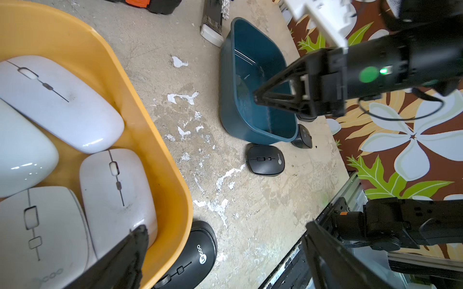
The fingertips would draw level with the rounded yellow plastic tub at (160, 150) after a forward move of 3 inches.
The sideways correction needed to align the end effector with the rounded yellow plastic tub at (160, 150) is 3 inches left.
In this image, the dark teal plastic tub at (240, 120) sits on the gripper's right.
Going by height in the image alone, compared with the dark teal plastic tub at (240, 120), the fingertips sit lower.
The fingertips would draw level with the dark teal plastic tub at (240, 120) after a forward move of 7 inches.
